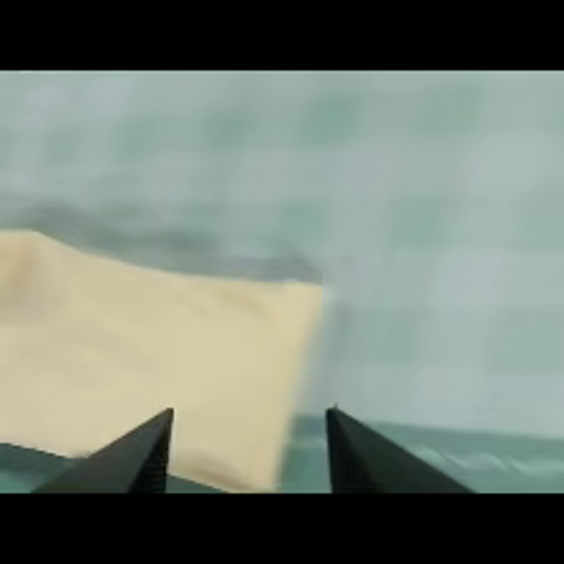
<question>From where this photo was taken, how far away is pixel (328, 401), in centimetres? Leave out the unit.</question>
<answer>37</answer>
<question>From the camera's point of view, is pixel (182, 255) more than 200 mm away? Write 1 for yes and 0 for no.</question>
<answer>1</answer>
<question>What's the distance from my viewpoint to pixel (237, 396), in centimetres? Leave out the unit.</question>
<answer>37</answer>
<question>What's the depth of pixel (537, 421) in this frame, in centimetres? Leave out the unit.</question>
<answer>32</answer>
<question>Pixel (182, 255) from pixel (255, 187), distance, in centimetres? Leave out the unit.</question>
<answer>7</answer>
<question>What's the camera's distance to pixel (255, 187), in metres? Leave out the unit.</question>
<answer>0.41</answer>
